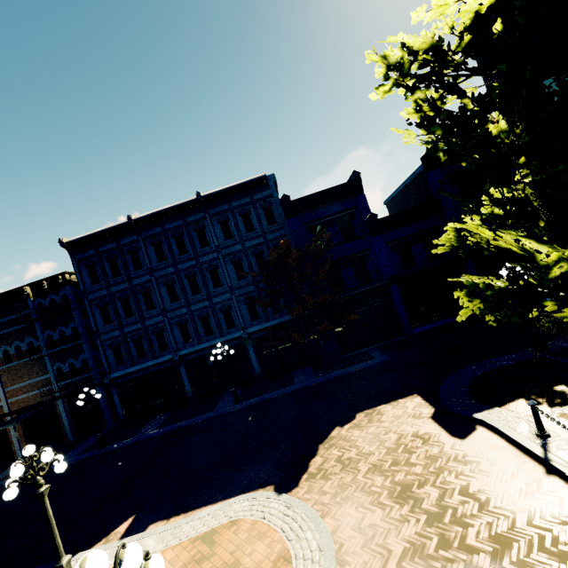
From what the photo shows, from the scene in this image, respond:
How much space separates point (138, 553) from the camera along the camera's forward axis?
8.83 ft

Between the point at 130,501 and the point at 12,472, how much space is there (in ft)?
17.5

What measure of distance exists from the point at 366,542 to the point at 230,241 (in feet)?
56.9

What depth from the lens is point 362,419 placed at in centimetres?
1066

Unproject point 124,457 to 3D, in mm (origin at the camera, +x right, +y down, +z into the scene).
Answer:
(-8191, 8921, 14602)

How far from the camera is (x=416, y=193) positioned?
22.0 m

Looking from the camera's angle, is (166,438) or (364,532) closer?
(364,532)

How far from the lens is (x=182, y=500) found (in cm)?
936

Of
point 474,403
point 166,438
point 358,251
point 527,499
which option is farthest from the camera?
point 358,251

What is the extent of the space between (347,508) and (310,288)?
1242 centimetres

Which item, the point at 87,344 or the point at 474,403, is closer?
the point at 474,403

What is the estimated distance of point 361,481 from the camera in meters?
7.56

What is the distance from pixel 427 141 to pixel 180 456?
49.1 feet

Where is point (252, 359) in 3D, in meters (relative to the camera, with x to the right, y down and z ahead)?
(-2.18, 5.25, 19.66)

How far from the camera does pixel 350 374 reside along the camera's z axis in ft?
51.5

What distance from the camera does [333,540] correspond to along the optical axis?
20.1 ft

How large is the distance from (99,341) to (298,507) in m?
18.4

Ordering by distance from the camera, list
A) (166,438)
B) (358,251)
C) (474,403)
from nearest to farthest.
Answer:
(474,403), (166,438), (358,251)

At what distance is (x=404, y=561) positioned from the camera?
17.2ft

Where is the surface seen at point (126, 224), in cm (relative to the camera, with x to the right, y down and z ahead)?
(-1087, -407, 1959)

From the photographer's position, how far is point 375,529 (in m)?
6.07

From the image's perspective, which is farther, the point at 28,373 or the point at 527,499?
the point at 28,373

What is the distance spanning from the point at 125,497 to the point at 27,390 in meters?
16.7
